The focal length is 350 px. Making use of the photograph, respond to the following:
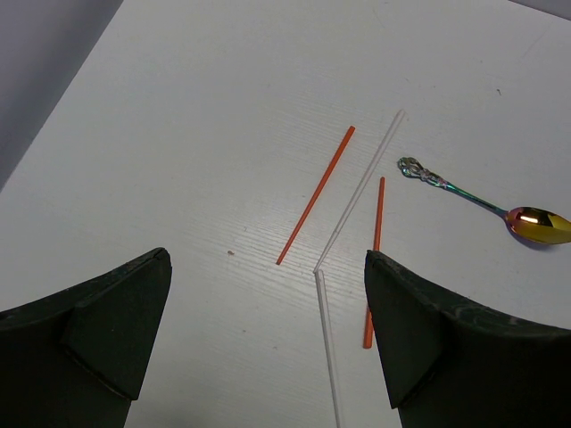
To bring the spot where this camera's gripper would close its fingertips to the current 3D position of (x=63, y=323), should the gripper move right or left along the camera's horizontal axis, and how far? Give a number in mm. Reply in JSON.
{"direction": "left", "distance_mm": 42}

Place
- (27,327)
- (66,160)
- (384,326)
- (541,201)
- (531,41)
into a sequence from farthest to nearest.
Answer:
(531,41), (541,201), (66,160), (384,326), (27,327)

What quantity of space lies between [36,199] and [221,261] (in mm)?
209

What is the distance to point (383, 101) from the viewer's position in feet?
1.44

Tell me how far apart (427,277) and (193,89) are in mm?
346

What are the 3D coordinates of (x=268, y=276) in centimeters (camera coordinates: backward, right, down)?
(-36.1, -1.1, 6.1)

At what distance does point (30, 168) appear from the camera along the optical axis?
0.38m

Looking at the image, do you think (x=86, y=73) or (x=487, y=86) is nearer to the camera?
(x=86, y=73)

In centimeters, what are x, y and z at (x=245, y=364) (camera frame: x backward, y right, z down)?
(-33.5, -3.2, 14.1)

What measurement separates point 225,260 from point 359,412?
19.6cm

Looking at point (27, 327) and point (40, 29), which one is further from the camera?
point (40, 29)

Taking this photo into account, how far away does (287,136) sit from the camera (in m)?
0.41

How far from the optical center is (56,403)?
3.00 inches

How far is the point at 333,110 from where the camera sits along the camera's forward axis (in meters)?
0.43

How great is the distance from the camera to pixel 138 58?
0.43 m

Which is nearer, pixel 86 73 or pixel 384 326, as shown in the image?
pixel 384 326

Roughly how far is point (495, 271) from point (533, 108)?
23.5 centimetres

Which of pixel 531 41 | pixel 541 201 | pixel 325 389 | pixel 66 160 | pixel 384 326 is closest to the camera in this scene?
pixel 384 326

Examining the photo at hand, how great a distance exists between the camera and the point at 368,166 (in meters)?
0.41

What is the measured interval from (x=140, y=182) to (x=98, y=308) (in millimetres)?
315

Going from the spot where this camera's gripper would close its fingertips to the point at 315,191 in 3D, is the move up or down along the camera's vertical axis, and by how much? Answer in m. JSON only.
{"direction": "up", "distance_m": 0.046}

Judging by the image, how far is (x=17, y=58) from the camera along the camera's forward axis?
383mm

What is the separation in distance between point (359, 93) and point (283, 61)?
10.5 cm

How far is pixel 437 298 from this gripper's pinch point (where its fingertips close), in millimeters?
75

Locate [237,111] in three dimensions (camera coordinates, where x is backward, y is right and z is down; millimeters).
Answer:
(-418, -49, -127)

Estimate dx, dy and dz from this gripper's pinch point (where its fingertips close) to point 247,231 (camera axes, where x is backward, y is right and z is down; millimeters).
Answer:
(-225, -28, -2)

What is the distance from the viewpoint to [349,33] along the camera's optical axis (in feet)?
1.53
